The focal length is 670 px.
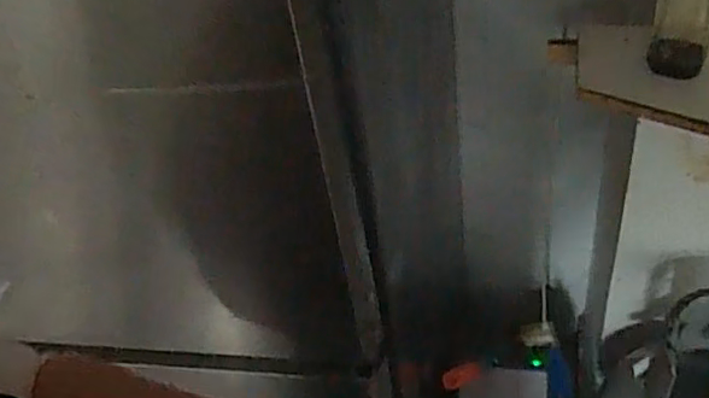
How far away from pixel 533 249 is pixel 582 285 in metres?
0.126

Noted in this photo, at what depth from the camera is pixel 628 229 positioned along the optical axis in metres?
0.908

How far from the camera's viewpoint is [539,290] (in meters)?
1.387

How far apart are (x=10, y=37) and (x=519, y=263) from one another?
3.626 feet

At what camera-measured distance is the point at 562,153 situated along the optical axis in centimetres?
115.3

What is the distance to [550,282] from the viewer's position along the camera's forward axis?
1363mm

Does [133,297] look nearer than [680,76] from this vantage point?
Yes

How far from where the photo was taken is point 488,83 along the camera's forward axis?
1.052m

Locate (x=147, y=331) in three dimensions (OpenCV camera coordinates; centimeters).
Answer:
(-16.0, 10.3, 54.6)

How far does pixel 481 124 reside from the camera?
3.697 ft

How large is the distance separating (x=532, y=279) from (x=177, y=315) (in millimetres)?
977

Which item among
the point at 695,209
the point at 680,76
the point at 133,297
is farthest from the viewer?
the point at 695,209

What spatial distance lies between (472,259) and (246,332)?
0.878 m

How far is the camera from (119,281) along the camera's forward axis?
529 millimetres

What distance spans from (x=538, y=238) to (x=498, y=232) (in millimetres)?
80

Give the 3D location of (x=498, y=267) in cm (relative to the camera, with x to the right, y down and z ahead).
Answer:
(30.5, 14.2, 138.3)

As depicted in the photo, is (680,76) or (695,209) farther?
(695,209)

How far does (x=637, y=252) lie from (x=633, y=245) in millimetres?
16

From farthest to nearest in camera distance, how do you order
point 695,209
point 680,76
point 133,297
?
point 695,209 → point 680,76 → point 133,297

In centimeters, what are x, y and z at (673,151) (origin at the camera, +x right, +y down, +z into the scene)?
(39.9, -5.9, 80.0)

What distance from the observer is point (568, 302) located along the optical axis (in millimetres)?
1354

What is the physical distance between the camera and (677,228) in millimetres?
886
